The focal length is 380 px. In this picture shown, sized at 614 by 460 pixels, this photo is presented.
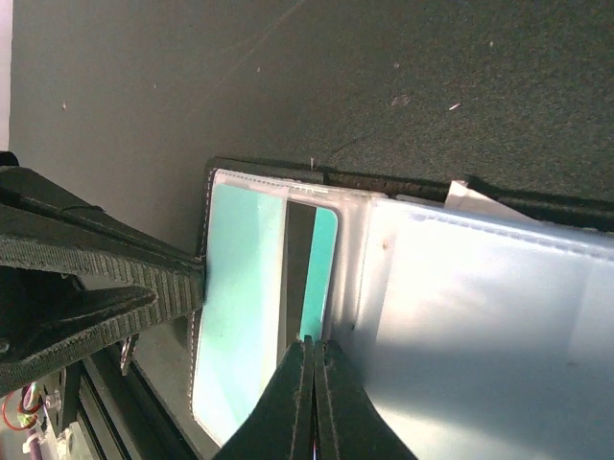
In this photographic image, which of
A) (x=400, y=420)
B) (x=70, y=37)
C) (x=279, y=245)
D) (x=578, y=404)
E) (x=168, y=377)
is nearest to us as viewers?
(x=578, y=404)

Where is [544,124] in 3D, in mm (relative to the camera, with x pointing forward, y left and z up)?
(64, -42, 19)

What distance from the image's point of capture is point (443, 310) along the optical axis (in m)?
0.075

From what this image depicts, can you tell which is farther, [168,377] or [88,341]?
[168,377]

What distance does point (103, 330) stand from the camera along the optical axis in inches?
4.84

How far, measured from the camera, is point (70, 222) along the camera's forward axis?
0.398ft

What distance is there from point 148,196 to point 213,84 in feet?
0.227

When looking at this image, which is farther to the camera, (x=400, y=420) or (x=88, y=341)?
(x=88, y=341)

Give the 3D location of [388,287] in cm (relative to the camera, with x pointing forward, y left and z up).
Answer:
(8.4, -1.9, -1.3)

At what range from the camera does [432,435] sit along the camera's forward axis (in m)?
0.078

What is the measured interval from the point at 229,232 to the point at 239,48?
0.062 m

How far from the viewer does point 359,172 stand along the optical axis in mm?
92

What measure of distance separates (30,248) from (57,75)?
256 millimetres

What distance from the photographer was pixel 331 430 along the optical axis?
0.059 metres

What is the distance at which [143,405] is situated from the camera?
19.6cm

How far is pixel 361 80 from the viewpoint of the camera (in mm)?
91
